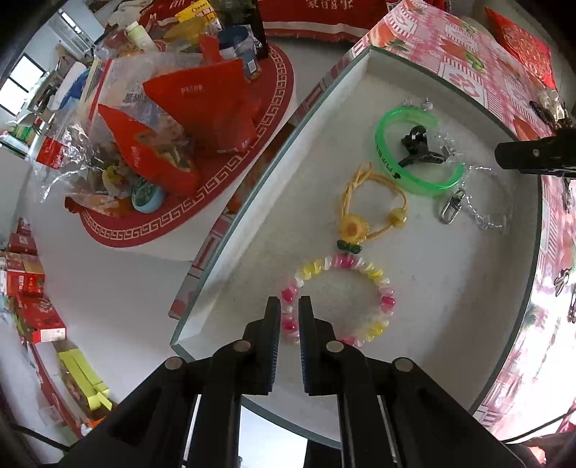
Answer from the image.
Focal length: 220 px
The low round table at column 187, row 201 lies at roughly 0.39 m from the camera.
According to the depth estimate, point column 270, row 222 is 0.15 m from the camera.
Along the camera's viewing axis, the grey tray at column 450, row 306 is 0.13 m out.
